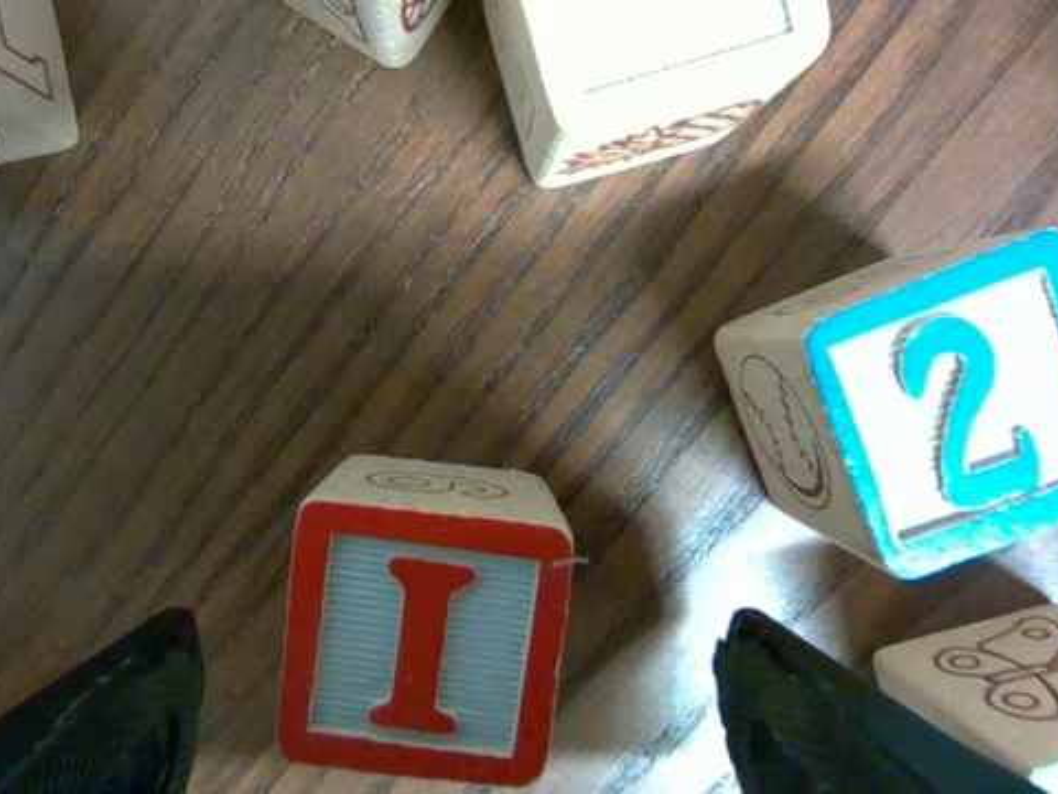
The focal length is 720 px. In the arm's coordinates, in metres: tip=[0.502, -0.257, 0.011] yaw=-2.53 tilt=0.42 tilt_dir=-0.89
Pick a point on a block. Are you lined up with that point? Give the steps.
Block: pixel (435, 548)
Spot straight below the gripper: (445, 651)
Offset right in the picture ≈ -0.001 m
Offset up in the picture ≈ 0.018 m
Picture right, in the arm's axes = (cos(yaw), sin(yaw)) = (cos(-2.53), sin(-2.53)) = (-0.819, -0.574)
Picture up, in the arm's axes = (-sin(yaw), cos(yaw)) = (0.574, -0.819)
Move = offset right × picture right + offset up × picture up = -0.001 × (-0.819, -0.574) + 0.018 × (0.574, -0.819) = (0.011, -0.014) m
Target = tip + move = (0.502, -0.257) + (0.011, -0.014) = (0.513, -0.271) m
Length of the move = √(0.011² + (-0.014)²) = 0.018 m
Lined up (within 0.02 m)? 0.018 < 0.02, so yes
